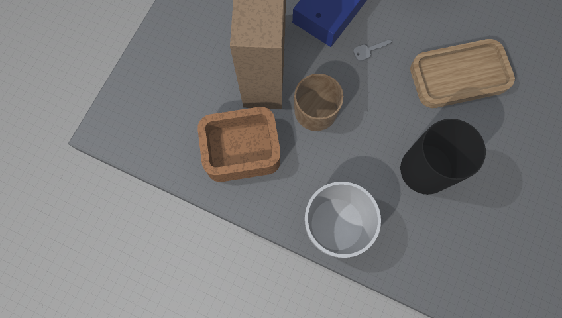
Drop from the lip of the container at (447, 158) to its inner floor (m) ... 0.086
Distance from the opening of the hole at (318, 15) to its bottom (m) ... 0.006
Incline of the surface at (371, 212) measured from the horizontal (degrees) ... 84
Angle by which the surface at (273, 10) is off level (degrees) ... 0
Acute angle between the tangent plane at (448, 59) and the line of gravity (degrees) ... 90
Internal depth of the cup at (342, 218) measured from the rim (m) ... 0.050
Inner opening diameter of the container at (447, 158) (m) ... 0.060
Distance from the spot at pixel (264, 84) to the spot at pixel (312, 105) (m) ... 0.090
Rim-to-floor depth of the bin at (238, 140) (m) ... 0.028
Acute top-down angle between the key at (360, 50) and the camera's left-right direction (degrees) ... 23
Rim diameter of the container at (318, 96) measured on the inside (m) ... 0.051
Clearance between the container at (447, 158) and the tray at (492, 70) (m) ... 0.048
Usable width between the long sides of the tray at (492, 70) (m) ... 0.056
